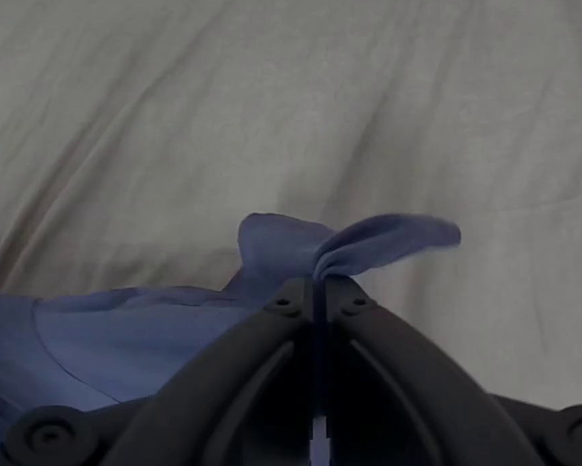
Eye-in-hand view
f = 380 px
Input: Tell me the distance from the camera to the spot at pixel x=292, y=115.
Output: around 0.338 meters
Input: Could you tell me how far apart the spot at pixel x=394, y=275 and the spot at pixel x=253, y=66 really are?
Output: around 0.245 meters
Input: So how far away from us is the spot at pixel x=394, y=275 in this picture?
Output: around 0.286 meters
Input: How far away from the viewer does the spot at pixel x=56, y=184 sit?
Output: around 0.332 meters
Input: Next: the spot at pixel x=25, y=134 or the spot at pixel x=558, y=304, which is closer to the camera?
Output: the spot at pixel x=558, y=304
